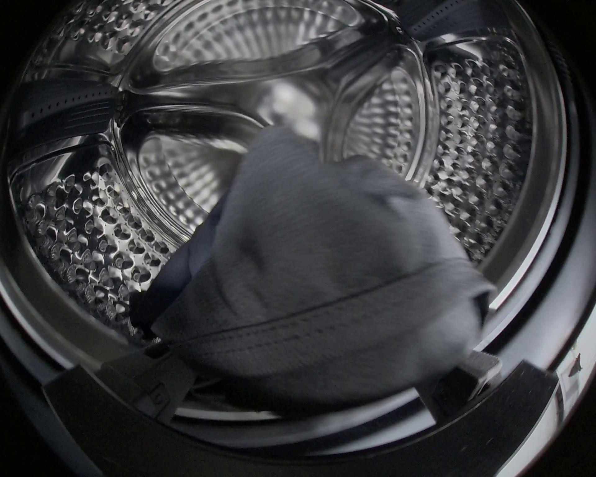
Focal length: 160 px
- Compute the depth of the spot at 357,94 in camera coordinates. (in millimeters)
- 150 millimeters
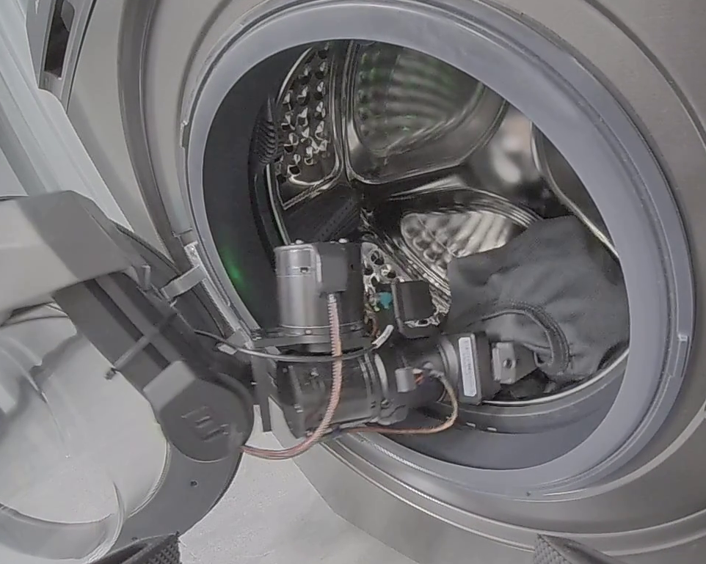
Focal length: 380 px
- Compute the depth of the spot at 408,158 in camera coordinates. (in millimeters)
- 489 millimeters
